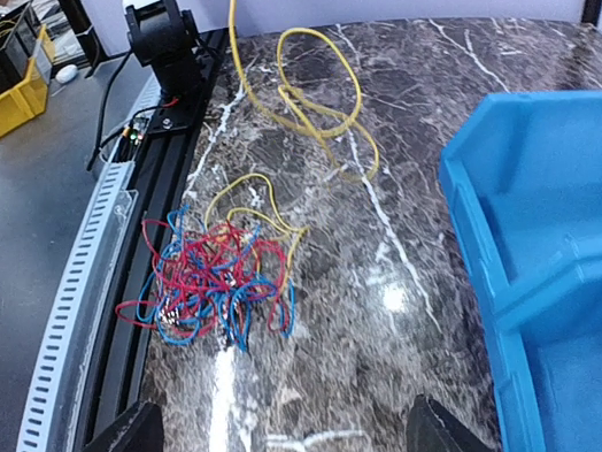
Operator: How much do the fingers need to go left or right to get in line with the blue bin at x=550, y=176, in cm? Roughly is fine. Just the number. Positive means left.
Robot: -26
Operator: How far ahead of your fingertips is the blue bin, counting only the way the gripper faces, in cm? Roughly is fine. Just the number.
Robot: 24
